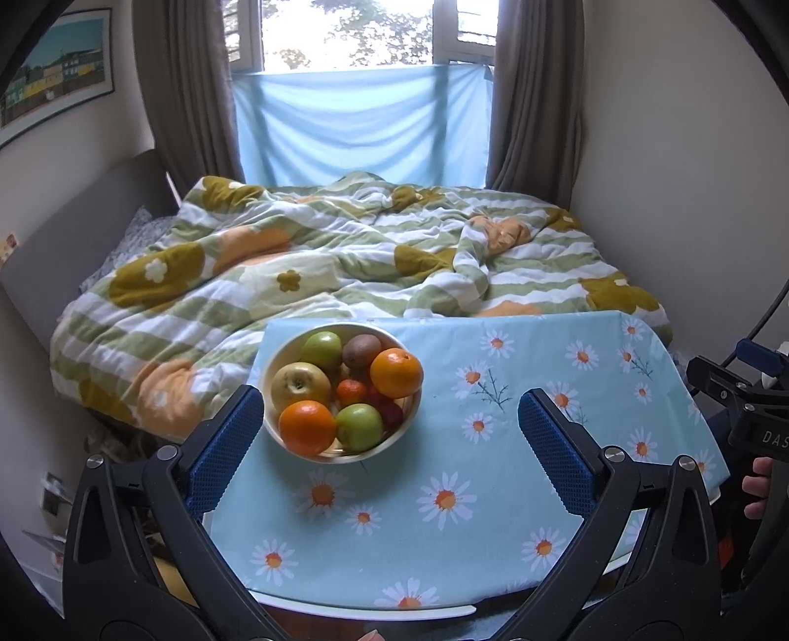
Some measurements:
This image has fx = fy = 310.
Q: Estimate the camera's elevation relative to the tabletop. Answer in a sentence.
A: The lens's height over the tabletop is 0.343 meters.
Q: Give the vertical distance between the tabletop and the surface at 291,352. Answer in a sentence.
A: Relative to the tabletop, the height of the surface at 291,352 is 0.025 meters.
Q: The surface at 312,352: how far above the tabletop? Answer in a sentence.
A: Relative to the tabletop, the height of the surface at 312,352 is 0.049 meters.
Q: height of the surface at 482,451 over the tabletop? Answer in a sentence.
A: Measured up from the tabletop, the surface at 482,451 is at 0.000 meters.
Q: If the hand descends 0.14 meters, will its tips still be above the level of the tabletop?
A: Yes.
